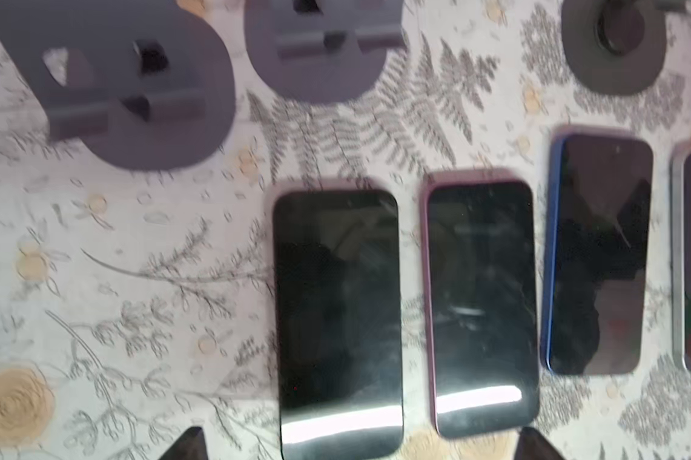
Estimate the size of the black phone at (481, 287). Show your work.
Physical size ≈ 14.4 cm
Edge pixels: (476, 183), (488, 432)
Size in the image = √((488 − 476)² + (432 − 183)²) = 249 px
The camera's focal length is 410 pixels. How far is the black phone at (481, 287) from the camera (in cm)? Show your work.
Depth = focal length × physical size / size in the image = 410 × 14.4 / 249 = 23.7 cm
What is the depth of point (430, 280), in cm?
24.2
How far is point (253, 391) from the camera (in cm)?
23.1
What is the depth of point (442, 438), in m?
0.248
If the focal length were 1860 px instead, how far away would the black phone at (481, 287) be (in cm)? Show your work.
Depth = focal length × physical size / size in the image = 1860 × 14.4 / 249 = 107.6 cm
